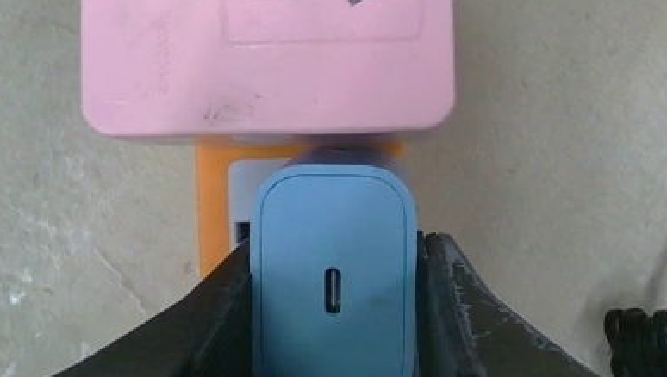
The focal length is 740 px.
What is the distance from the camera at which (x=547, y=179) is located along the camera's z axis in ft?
0.66

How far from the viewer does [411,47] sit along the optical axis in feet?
0.35

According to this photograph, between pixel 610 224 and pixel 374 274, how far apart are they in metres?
0.10

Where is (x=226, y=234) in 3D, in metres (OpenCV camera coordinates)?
(-0.019, 0.008, 0.135)

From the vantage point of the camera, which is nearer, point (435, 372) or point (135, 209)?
point (435, 372)

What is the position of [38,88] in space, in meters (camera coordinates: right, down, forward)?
(-0.081, -0.028, 0.211)

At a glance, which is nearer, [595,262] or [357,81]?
[357,81]

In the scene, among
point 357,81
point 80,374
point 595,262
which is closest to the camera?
point 80,374

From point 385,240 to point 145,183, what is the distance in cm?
10.6

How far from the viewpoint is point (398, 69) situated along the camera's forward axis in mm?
109

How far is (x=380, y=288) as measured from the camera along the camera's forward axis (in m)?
0.12

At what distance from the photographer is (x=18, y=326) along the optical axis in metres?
0.21

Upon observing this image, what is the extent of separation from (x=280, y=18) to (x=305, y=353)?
55mm

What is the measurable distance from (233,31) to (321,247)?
38 mm

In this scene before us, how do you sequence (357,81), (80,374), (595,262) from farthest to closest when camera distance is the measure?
(595,262) → (357,81) → (80,374)

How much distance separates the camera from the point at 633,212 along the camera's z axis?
7.87 inches

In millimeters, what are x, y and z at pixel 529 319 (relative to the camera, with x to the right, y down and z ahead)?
(54, 36, 204)

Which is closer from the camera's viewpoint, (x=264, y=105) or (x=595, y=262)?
(x=264, y=105)

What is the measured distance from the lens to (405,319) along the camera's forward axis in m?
0.12

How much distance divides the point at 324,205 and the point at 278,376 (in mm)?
29

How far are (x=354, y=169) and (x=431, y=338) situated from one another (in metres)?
0.03

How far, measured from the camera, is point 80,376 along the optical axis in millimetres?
85

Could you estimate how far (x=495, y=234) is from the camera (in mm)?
203
